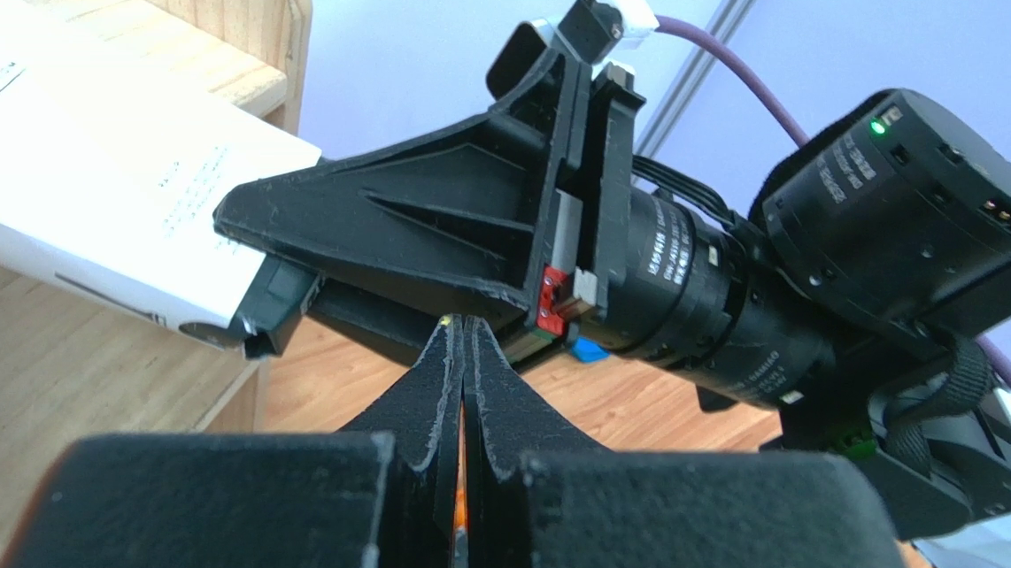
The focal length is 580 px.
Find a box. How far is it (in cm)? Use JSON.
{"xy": [71, 159], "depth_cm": 13.3}
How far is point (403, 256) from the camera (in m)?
0.15
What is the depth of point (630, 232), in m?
0.18
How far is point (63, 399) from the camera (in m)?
0.33
